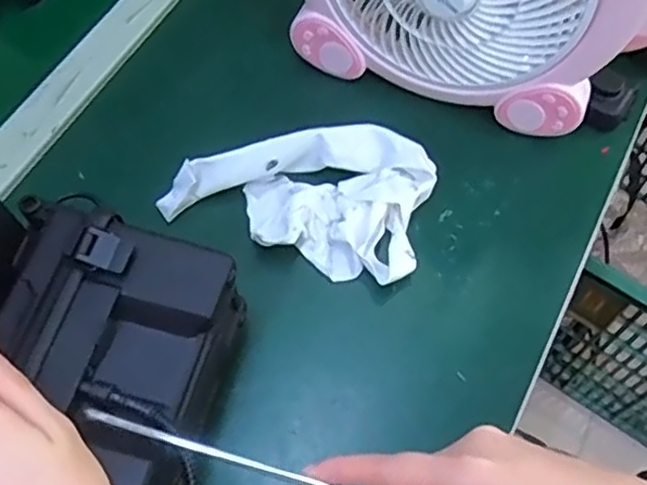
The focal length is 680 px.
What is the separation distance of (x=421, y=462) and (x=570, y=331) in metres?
0.77

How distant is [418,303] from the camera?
47.3 cm

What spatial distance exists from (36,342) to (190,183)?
17.8 cm

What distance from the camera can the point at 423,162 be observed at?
0.50 m

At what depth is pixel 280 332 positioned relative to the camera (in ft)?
1.53

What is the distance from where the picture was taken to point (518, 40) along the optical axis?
46.3cm

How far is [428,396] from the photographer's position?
0.44 metres

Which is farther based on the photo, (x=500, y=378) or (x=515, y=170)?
(x=515, y=170)

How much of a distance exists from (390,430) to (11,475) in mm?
229

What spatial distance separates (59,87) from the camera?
554mm

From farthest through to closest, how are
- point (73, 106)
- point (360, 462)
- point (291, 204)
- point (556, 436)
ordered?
1. point (556, 436)
2. point (73, 106)
3. point (291, 204)
4. point (360, 462)

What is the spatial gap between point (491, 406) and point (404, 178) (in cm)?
17.0

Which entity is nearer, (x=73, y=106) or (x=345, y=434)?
(x=345, y=434)

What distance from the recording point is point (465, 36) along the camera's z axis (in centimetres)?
47.9

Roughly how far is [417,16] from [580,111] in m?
0.14

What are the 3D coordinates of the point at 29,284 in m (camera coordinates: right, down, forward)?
(-0.158, 0.023, 0.370)

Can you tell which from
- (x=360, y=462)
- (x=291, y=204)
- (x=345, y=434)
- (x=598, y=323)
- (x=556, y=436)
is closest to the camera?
(x=360, y=462)

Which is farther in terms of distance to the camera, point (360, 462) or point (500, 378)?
point (500, 378)

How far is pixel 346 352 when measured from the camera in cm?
45.9

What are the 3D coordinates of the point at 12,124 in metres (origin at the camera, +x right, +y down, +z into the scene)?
(-0.243, -0.092, 0.540)

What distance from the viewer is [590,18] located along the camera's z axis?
43.6cm

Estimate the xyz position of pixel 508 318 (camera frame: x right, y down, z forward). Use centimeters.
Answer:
(13.0, 5.3, 46.9)

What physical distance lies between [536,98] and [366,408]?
0.26 meters
